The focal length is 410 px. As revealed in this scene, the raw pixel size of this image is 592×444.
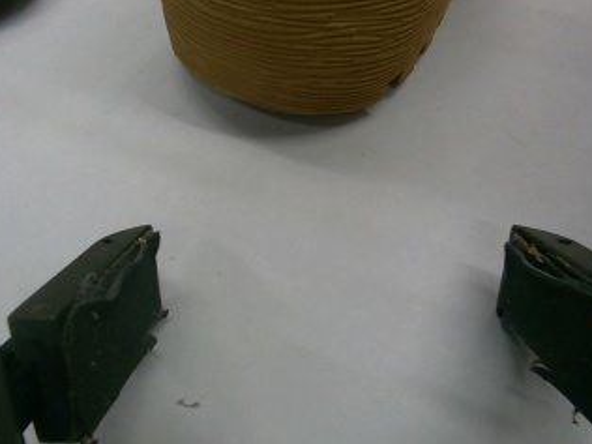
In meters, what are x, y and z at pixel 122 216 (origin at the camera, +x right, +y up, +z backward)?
(-0.049, 0.002, -0.114)

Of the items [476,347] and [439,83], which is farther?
[439,83]

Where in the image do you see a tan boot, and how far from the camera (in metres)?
(300,55), 0.103 metres

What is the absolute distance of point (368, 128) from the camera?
13.0cm

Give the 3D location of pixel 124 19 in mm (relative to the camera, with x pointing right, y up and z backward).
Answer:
(-66, 78, -155)

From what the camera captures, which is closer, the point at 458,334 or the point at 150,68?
the point at 458,334

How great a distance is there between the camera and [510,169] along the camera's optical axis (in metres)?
0.123

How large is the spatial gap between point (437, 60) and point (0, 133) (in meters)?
0.148

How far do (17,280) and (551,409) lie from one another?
133 millimetres

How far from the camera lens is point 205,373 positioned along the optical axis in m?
0.094

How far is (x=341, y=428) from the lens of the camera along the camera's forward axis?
0.089 m

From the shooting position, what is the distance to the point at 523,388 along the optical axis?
9.3 centimetres

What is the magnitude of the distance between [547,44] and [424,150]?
0.241ft

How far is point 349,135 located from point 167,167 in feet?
0.186

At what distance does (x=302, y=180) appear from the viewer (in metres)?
0.120

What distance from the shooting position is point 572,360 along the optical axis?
0.067 meters

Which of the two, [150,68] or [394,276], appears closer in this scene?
[394,276]

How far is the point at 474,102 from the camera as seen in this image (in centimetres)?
13.5
